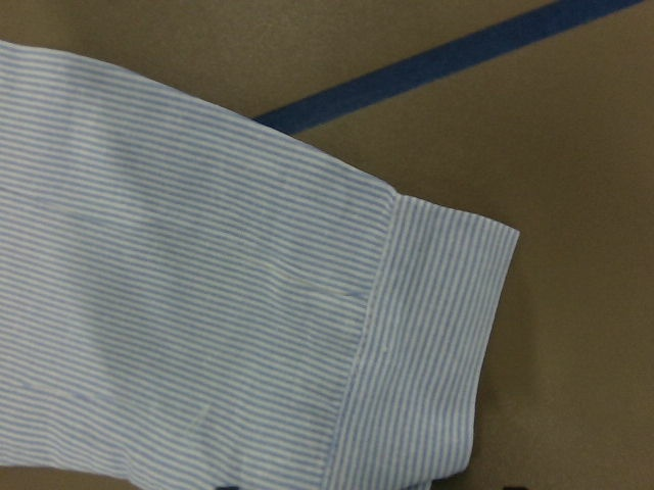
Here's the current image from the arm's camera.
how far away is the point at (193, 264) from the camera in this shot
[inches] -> Roughly 6.6 inches from the viewpoint.
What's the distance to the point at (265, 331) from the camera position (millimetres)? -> 165 millimetres from the camera.
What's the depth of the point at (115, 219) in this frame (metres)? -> Roughly 0.167 metres.
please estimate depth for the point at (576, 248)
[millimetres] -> Roughly 159 millimetres.
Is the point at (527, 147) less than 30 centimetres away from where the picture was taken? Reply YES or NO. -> YES
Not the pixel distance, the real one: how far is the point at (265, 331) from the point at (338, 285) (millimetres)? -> Around 31 millimetres.
